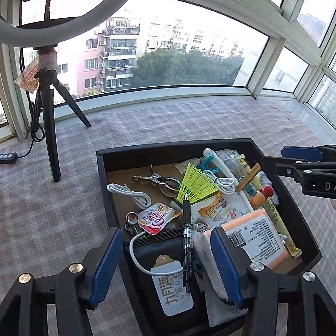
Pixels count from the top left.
[request] Depth of pixel [83, 233] from the viewer?
A) 76.3 cm B) 24.4 cm C) 43.1 cm
[reply] B
[request] Depth of the black pen near [188, 233] from the viewer?
A) 9.6 cm B) 22.5 cm C) 14.7 cm
[reply] B
[request] Depth of pixel [146, 246] from the viewer?
A) 82.6 cm B) 42.2 cm C) 21.6 cm D) 11.0 cm
[reply] C
[request] Depth of the yellow shuttlecock near [196, 183] from the viewer?
A) 3.2 cm B) 6.6 cm C) 28.2 cm D) 13.6 cm
[reply] C
[request] Depth of the black tripod near [49, 121] from the viewer?
A) 24.8 cm B) 46.6 cm
[reply] A
[request] Depth of the black box near [122, 154] from the viewer?
A) 30.7 cm B) 20.8 cm C) 45.3 cm
[reply] A
[request] 47 cm: is the orange tissue pack near [259, 233] farther than that from the camera?
A) Yes B) No
[reply] B
